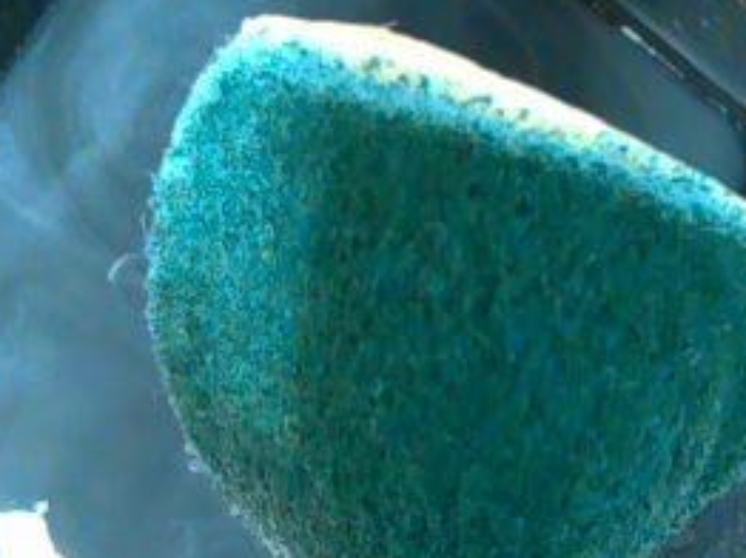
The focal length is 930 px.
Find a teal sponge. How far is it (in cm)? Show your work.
Location: (496, 334)
Edges: (237, 509), (658, 155)
Size in the image = √((658 − 237)² + (509 − 155)²) = 550 px
Physical size ≈ 4.3 cm
Depth = focal length × physical size ÷ size in the image = 930 × 4.3 ÷ 550 = 7.3 cm
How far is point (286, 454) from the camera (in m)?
0.071
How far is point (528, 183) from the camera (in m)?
0.068
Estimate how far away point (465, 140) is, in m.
0.068
